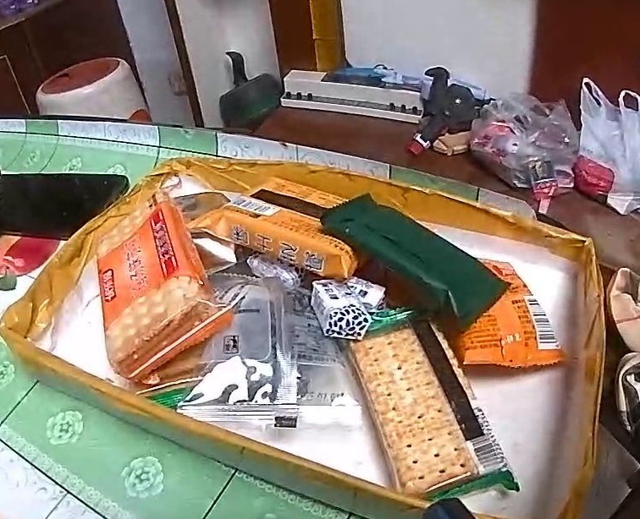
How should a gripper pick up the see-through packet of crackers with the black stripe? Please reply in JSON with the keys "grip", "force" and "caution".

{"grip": "hold it across its narrow sides", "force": "gentle", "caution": "squeezing too hard could crush the crackers"}

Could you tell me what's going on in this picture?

A shallow box with yellow-brown edges and a white inside sits on a green and white patterned tablecloth, holding an assortment of packaged snacks, including crackers in clear wrappers. Behind it is a dark wooden surface with plastic bags, a long white object and other odds and ends. A white and reddish-brown container stands at the back left.

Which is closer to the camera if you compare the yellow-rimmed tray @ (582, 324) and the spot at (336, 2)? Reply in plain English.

Between the yellow-rimmed tray @ (582, 324) and the spot at (336, 2), the lens is nearest to the yellow-rimmed tray @ (582, 324).

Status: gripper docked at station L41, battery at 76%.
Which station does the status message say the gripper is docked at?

The gripper is docked at station L41.

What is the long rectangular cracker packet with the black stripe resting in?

The shallow box

